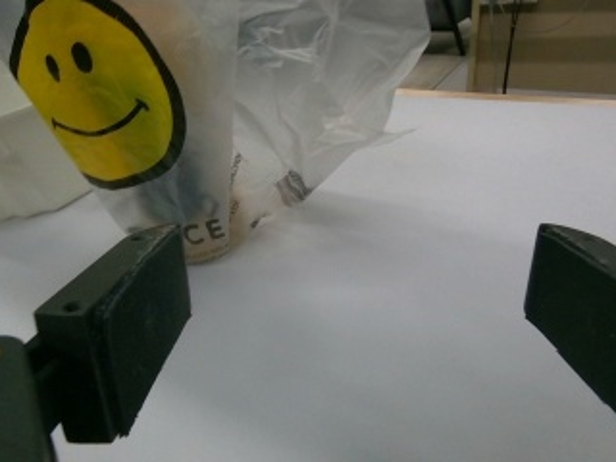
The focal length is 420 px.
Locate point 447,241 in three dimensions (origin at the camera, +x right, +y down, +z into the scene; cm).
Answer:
(8.2, 0.6, 23.9)

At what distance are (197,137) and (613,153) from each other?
0.947ft

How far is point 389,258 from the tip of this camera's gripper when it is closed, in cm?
12.7

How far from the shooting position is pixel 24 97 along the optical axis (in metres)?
0.549

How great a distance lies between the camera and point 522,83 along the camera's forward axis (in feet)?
4.515

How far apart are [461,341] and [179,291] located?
0.442ft

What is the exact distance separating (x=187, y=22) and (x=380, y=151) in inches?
7.81

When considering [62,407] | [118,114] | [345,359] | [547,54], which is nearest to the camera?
[62,407]

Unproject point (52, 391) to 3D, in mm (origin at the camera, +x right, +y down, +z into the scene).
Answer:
(-38, 24, 64)

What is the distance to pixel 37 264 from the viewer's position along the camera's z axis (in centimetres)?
27.7

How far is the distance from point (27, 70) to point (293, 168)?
139 millimetres

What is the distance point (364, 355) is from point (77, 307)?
0.136 meters

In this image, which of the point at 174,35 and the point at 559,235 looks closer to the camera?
the point at 559,235

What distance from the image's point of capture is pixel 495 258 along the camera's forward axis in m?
0.221

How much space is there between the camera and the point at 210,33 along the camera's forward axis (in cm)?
18.9

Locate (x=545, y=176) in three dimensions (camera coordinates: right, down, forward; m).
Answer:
(0.164, -0.038, 0.278)

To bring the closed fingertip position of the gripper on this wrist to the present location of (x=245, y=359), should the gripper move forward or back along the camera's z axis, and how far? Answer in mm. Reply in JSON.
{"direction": "forward", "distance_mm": 74}

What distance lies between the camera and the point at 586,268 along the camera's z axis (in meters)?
0.076

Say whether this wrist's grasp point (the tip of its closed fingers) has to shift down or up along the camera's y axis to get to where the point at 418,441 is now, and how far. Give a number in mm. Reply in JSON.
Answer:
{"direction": "down", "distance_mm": 70}

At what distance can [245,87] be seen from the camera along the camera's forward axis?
0.223m

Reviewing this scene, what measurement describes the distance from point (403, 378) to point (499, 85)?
1.511m

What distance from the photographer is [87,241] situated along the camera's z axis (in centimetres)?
29.1

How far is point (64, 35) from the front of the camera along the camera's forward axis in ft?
0.593

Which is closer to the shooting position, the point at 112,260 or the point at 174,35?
the point at 112,260

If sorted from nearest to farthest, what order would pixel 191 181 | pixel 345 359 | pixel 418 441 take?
pixel 418 441 < pixel 345 359 < pixel 191 181

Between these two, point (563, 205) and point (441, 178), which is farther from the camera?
point (441, 178)

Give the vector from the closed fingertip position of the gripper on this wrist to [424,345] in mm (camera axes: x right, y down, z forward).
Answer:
(36, 44, 70)
